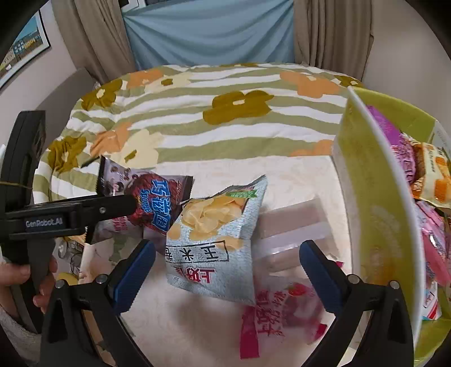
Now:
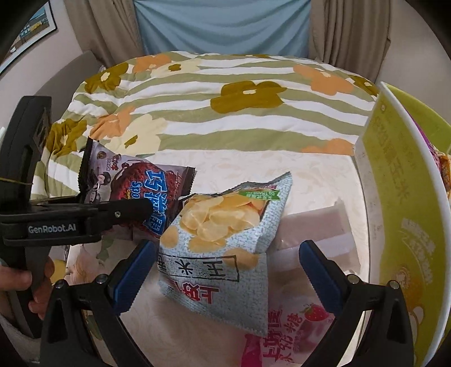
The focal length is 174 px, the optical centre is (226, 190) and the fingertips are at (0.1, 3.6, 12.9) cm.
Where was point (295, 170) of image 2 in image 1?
[278, 173]
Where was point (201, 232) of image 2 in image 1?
[198, 226]
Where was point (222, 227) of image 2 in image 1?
[213, 221]
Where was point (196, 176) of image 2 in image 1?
[194, 184]
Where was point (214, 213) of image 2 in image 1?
[207, 211]
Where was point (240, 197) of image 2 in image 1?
[226, 197]
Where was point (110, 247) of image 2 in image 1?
[123, 248]
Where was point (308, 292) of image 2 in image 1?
[290, 272]
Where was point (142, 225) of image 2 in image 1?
[151, 224]
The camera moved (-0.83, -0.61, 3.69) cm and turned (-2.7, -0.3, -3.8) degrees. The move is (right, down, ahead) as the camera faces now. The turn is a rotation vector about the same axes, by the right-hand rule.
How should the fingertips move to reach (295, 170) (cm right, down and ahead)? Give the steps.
Match in image 1: (278, 173)
Lens distortion: too large to triangulate
Estimated depth ~ 19.0 cm
Right of the camera ~ 8.1 cm
Down from the camera ~ -2.4 cm
Offset = (right, down, depth) - fingertips = (8.1, -2.4, 19.0) - (0.1, 3.6, 12.9) = (8.0, -6.0, 6.1) cm
Would the fingertips close on that exact spot? no
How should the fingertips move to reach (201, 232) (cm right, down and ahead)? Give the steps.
Match in image 1: (198, 226)
Lens distortion: too large to triangulate
Estimated depth ~ 11.5 cm
Right of the camera = (x - centre x) * depth / focal length = (201 - 226) * 11.5 / 174 = -1.7 cm
Down from the camera = (y - centre y) * depth / focal length = (232 - 190) * 11.5 / 174 = 2.8 cm
Offset = (right, down, depth) - fingertips = (-1.7, 2.8, 11.5) - (0.1, 3.6, 12.9) = (-1.8, -0.8, -1.4) cm
Would the fingertips close on that exact spot? maybe
